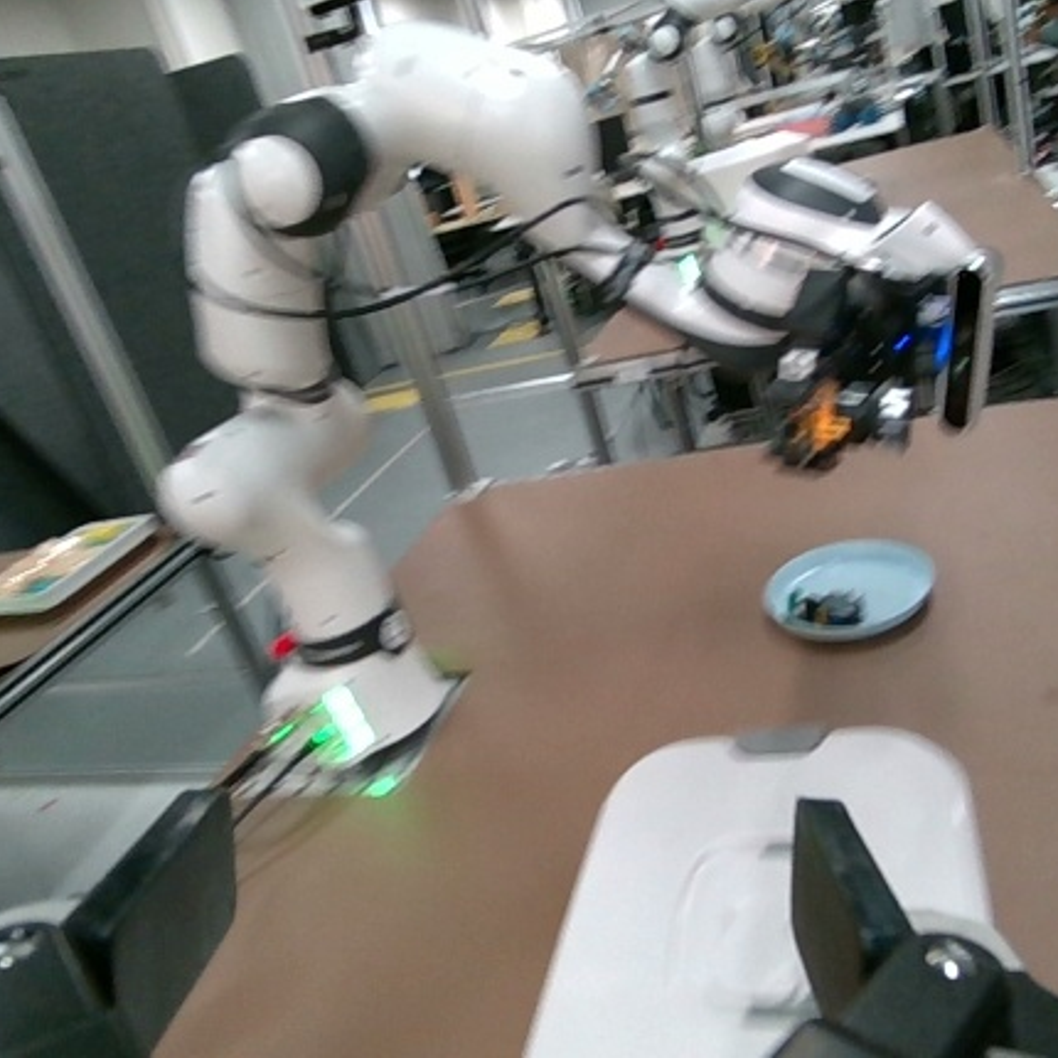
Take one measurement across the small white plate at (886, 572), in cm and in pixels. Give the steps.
Real size ≈ 18.4 cm
Edges: (766, 590), (928, 590)
Apparent size = 928 - 766 = 162 px
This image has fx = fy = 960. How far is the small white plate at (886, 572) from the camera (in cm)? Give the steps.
Depth = focal length * real size / apparent size = 960 * 18.4 / 162 = 109.0 cm
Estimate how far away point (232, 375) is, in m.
0.905
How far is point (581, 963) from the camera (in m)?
0.722
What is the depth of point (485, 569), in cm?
142.5
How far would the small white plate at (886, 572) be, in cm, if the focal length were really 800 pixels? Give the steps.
Depth = focal length * real size / apparent size = 800 * 18.4 / 162 = 90.9 cm
